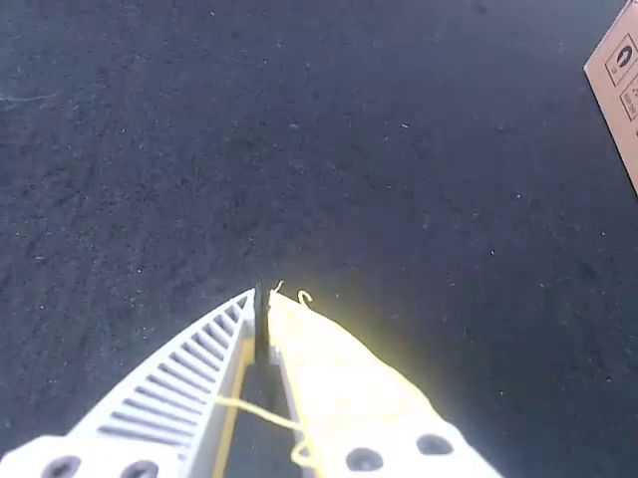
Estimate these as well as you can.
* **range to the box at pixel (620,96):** 28.7 cm
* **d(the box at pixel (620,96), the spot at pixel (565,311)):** 16.4 cm
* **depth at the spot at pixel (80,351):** 18.2 cm
